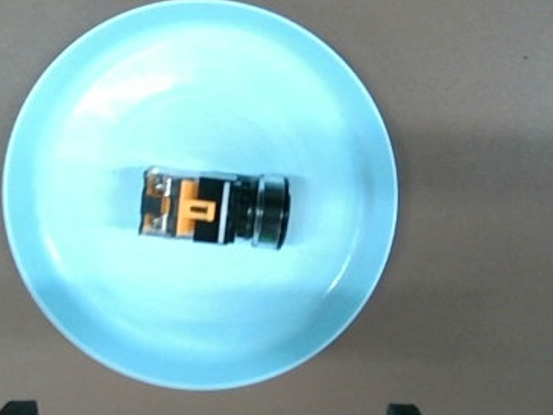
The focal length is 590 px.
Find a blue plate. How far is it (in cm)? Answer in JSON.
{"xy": [186, 84], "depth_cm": 27.9}
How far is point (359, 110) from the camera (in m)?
0.275
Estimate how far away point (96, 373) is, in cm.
31.1
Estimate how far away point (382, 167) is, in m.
0.279
